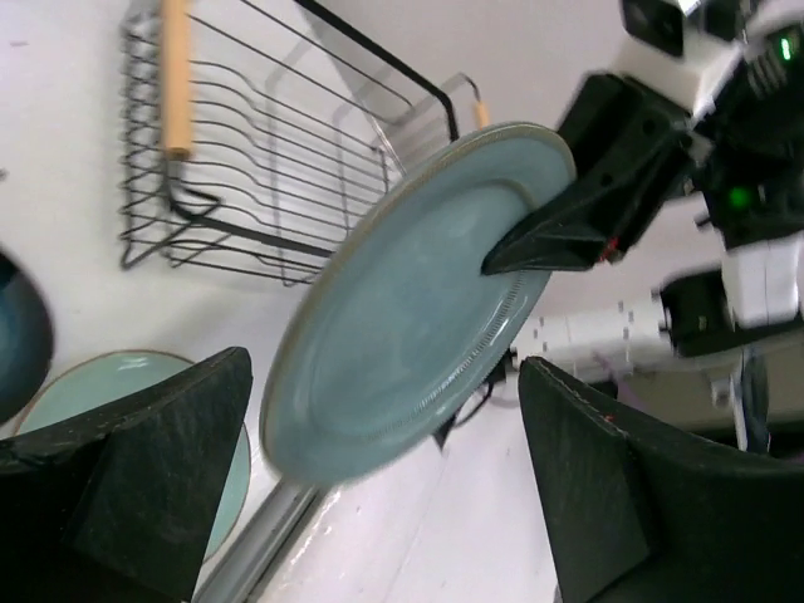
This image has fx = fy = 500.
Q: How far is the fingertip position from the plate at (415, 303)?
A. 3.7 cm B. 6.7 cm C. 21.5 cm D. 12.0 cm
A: D
